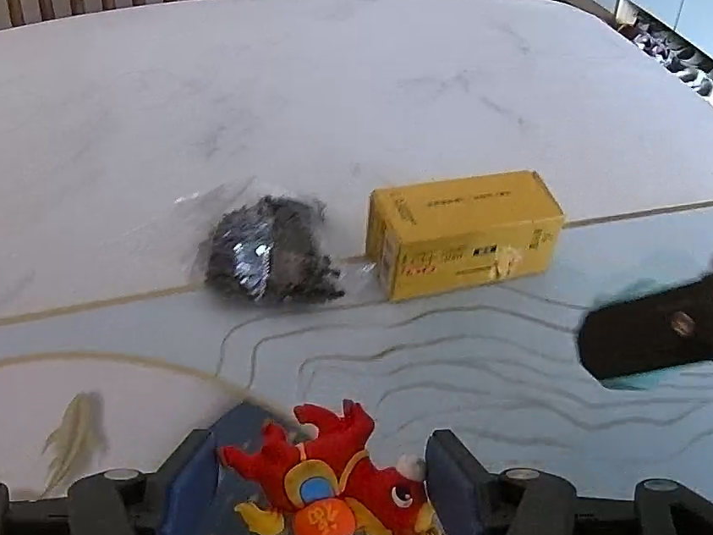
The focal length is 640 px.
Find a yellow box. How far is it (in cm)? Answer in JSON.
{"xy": [447, 234], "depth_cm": 21.7}
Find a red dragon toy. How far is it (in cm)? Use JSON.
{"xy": [326, 482], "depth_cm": 14.2}
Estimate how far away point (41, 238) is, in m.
0.256
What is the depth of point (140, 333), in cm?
22.3
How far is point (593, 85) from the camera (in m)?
0.369
